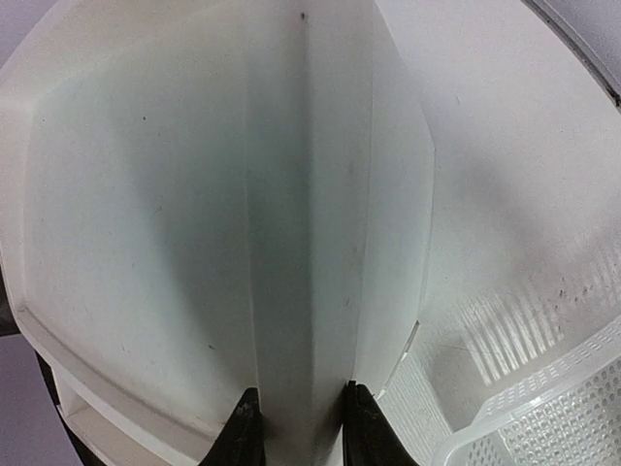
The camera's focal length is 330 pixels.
- pixel (95, 333) distance from viewpoint: 14.5cm
- camera depth of pixel (164, 391): 12.0cm
- measured depth of pixel (439, 452): 19.7cm
- shallower of pixel (162, 387) and pixel (37, 134): pixel (162, 387)
- true distance pixel (439, 452) to pixel (53, 105): 36.6cm
- pixel (591, 249) vs pixel (53, 105) farther: pixel (591, 249)
- spatial distance pixel (591, 249) to pixel (164, 391): 34.1cm
